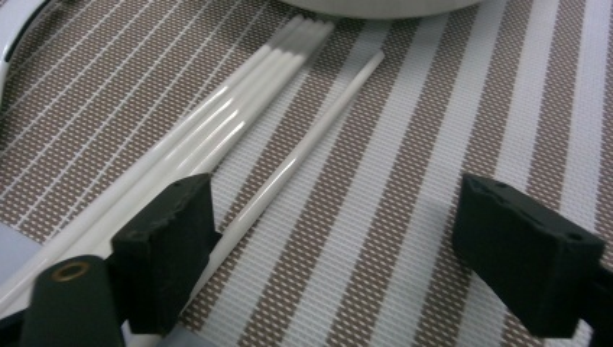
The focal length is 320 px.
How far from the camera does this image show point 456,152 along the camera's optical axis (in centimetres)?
11.5

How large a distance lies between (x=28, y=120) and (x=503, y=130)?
18.3 cm

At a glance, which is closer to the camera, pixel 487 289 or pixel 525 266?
pixel 525 266

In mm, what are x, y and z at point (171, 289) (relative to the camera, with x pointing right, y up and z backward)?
(-28, -25, -66)

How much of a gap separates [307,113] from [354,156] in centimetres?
2.6

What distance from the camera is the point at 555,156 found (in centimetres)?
11.4

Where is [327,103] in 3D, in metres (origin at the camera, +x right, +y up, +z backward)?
(0.009, 0.028, -0.124)

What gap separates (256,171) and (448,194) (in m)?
0.067

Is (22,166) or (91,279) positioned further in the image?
(22,166)

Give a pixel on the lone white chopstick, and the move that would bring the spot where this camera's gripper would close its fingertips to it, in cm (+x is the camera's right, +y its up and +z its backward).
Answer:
(304, 152), offset (-0.9, 1.4, -0.2)

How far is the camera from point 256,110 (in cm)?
11.7

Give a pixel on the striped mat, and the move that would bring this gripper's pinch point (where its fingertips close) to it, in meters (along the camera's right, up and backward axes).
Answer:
(434, 145), offset (0.039, 0.017, -0.004)

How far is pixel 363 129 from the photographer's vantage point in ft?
0.391

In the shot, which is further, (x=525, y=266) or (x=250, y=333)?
(x=250, y=333)

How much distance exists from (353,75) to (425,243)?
0.236 feet

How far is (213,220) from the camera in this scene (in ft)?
0.296

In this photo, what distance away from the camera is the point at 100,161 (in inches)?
4.48

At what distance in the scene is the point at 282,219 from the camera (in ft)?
0.343

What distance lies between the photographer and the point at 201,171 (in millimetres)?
108
